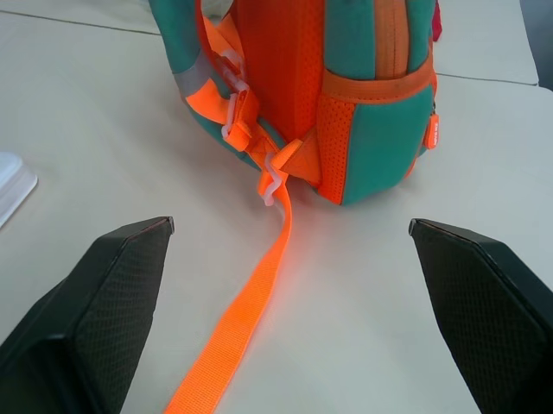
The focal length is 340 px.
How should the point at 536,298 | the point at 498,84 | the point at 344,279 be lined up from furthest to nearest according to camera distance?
the point at 498,84 > the point at 344,279 > the point at 536,298

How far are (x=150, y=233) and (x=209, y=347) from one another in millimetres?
106

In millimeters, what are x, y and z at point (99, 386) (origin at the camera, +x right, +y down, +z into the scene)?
(-31, 33, 61)

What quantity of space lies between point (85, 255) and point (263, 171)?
5.53 inches

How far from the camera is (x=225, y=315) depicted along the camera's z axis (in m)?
0.179

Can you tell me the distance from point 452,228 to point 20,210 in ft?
0.843

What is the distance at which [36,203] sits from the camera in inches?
9.08

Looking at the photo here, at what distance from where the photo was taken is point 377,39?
14.0 centimetres

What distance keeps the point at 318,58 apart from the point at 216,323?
14.0 centimetres

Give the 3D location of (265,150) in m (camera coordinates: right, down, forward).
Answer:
(-0.004, -0.034, 0.204)

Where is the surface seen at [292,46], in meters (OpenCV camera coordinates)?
(0.010, -0.075, 0.159)

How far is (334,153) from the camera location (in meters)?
0.180

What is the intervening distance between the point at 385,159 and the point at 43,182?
0.232m

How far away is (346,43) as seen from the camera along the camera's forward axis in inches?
5.62

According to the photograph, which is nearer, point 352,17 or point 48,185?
point 352,17

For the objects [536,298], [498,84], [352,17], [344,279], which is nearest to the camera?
[536,298]

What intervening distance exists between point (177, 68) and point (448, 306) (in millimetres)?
173

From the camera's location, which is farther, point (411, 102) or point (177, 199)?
point (177, 199)

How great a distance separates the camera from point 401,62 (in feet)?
0.482

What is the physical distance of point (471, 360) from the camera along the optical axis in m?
0.072

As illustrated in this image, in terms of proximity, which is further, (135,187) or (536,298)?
(135,187)

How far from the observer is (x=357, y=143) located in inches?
6.76

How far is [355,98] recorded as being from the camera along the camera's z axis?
6.17 inches
